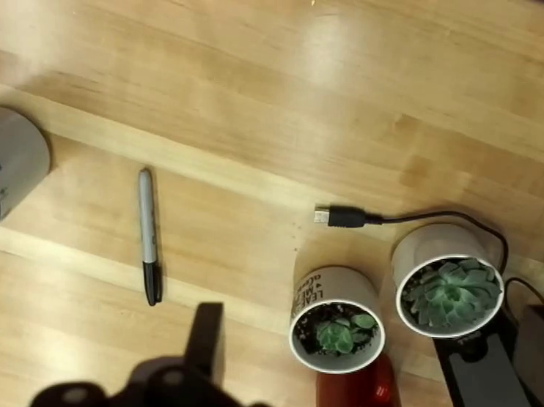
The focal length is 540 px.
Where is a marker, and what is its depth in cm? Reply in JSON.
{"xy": [146, 202], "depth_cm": 44.6}
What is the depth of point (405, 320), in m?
0.425
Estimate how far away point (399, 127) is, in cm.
40.6
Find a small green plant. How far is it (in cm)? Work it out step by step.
Location: (453, 295)
Endpoints: (409, 310), (496, 279)
Size in pixels = √((496 - 409)² + (310 - 279)²) = 92 px
True size ≈ 6.9 cm
Depth = focal length · true size / size in pixels = 540 · 6.9 / 92 = 40.5 cm
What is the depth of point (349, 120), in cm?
40.6
